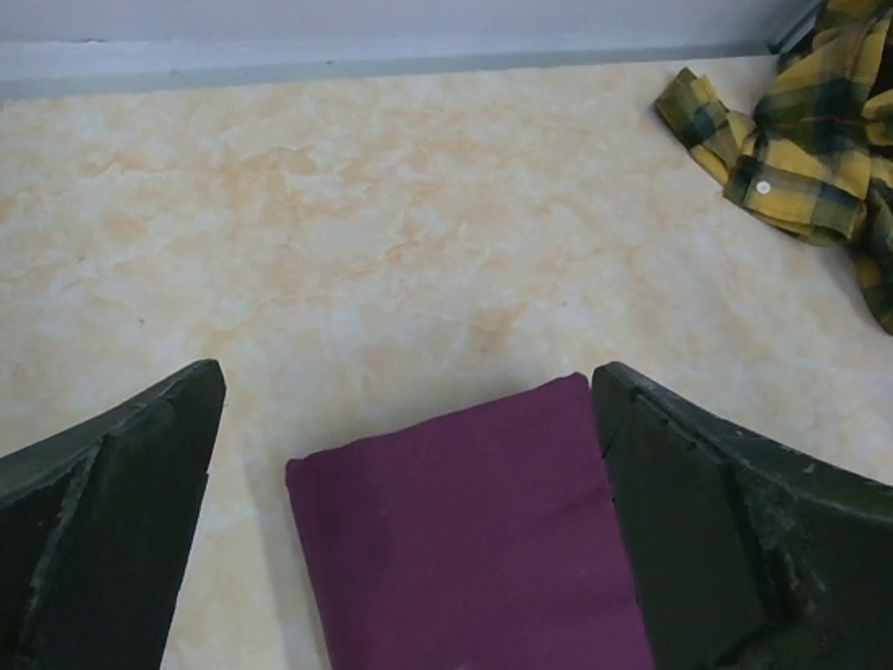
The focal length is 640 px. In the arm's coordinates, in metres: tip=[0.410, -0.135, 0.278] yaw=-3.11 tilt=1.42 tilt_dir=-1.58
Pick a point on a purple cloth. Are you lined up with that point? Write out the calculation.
Purple cloth: at (466, 558)
Spot straight below the gripper: (299, 547)
Gap right in the picture ≈ 0.084 m
Gap up in the picture ≈ -0.005 m
Picture right, in the arm's axes = (cos(yaw), sin(yaw)) = (cos(-3.11), sin(-3.11)) = (-1.000, -0.032)
Picture up, in the arm's axes = (-sin(yaw), cos(yaw)) = (0.032, -1.000)
Move = gap right × picture right + gap up × picture up = 0.084 × (-1.000, -0.032) + (-0.005) × (0.032, -1.000) = (-0.084, 0.002) m
New position = tip + move = (0.410, -0.135) + (-0.084, 0.002) = (0.326, -0.133) m
Distance to move = √((-0.084)² + 0.002²) = 0.084 m
Lined up (within 0.02 m)? 0.084 ≥ 0.02, so no
